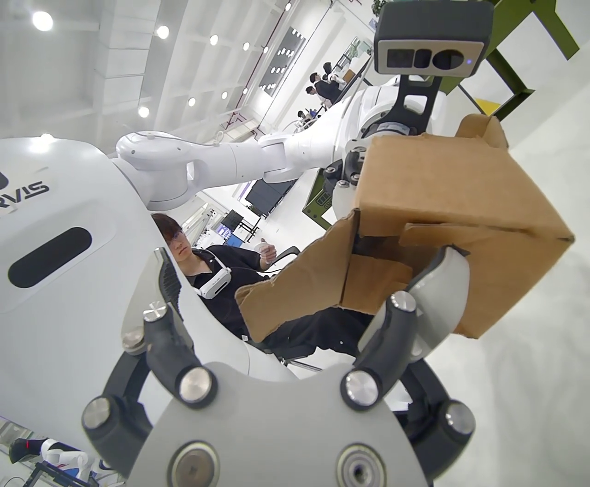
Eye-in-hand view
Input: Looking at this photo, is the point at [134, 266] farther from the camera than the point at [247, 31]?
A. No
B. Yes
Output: A
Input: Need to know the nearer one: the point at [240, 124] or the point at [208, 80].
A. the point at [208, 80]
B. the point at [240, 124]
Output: A
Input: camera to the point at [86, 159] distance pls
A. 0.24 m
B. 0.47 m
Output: A
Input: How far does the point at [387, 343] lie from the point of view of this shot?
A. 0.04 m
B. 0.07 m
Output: B
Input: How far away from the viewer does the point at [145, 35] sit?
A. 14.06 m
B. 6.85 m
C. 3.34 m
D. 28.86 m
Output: C
